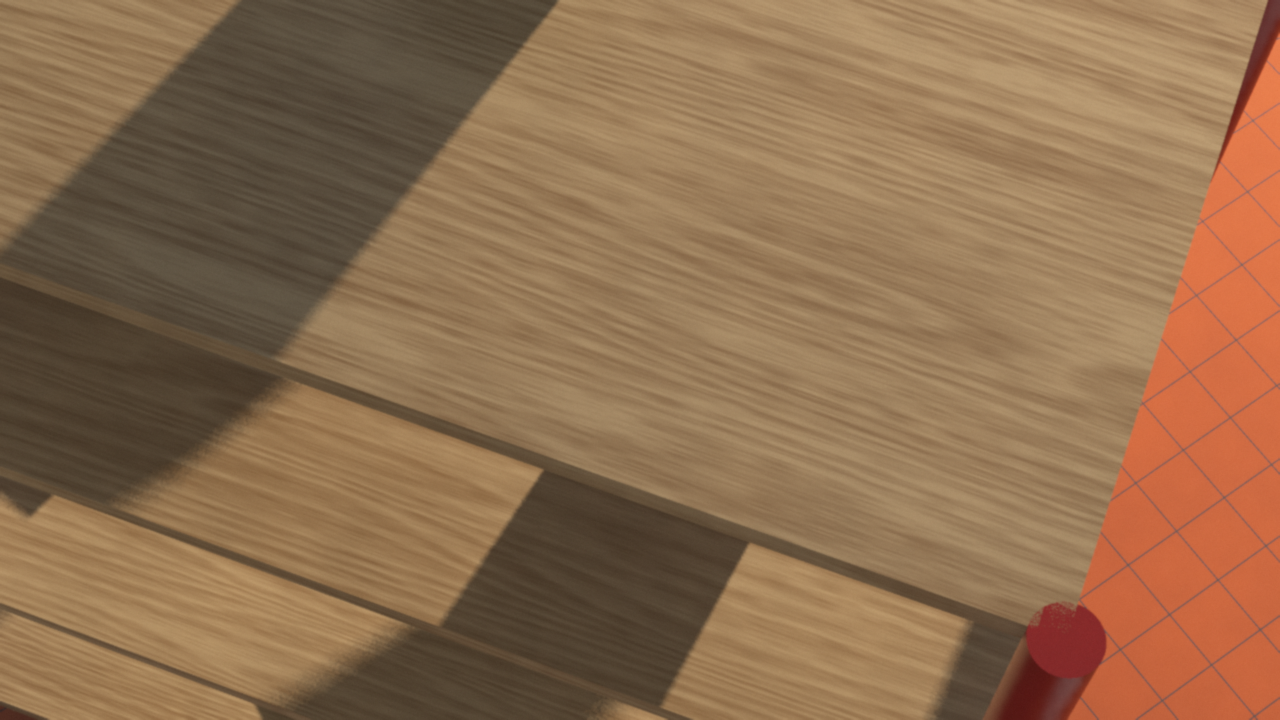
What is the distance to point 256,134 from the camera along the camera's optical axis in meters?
0.73

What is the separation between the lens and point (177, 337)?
27.90 inches

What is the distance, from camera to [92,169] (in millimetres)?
722

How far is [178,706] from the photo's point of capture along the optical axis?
1.23m

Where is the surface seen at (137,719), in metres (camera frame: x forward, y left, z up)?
(1.225, 0.247, -0.177)

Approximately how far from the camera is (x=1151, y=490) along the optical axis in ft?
4.26

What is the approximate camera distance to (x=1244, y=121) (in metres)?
1.40

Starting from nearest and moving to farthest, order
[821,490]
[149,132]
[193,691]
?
[821,490] < [149,132] < [193,691]

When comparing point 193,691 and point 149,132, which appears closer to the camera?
point 149,132

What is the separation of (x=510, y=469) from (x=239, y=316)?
20.1cm

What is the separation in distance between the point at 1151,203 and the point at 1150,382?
61.7 centimetres

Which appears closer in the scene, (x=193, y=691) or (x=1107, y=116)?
(x=1107, y=116)

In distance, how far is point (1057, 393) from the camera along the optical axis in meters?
0.70

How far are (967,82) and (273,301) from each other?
214mm

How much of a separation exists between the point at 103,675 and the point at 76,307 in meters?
0.38

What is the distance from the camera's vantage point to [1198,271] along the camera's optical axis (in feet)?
4.45

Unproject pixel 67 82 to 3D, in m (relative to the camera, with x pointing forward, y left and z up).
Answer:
(0.734, 0.169, 0.082)

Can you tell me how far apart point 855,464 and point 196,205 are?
20.3 centimetres

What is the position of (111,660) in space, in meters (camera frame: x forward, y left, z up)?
(1.238, 0.262, -0.149)

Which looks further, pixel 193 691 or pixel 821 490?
pixel 193 691

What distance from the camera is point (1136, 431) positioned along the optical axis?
131.3 cm

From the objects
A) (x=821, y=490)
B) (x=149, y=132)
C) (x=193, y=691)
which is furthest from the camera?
(x=193, y=691)
